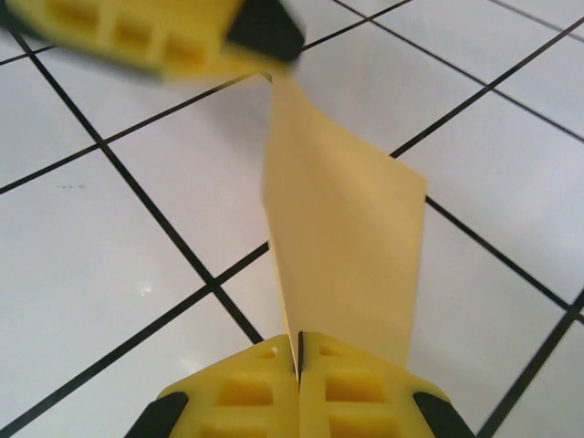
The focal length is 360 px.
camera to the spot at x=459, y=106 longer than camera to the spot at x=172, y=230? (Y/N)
Y

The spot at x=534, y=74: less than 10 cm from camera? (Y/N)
N

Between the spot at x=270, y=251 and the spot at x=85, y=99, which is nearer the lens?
The spot at x=270, y=251

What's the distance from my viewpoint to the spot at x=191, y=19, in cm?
8.0 cm

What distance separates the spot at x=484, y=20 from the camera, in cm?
26.3 cm

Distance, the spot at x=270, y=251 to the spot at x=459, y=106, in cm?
14.4 cm

